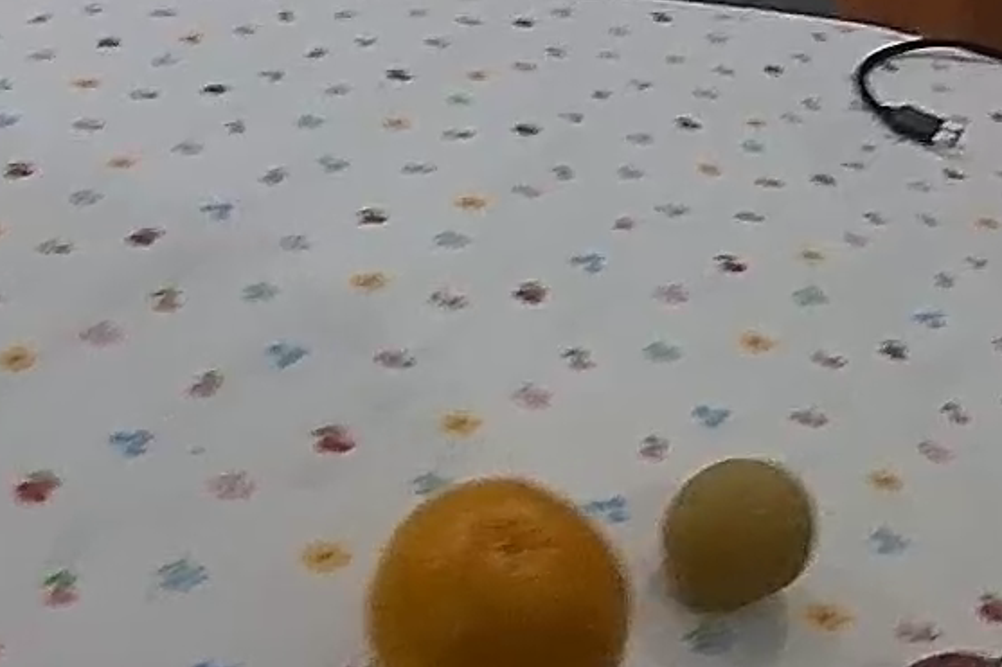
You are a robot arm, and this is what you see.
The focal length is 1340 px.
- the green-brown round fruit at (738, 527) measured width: 26 mm
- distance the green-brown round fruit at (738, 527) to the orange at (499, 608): 58 mm
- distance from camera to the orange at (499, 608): 182 mm
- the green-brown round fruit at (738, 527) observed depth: 224 mm
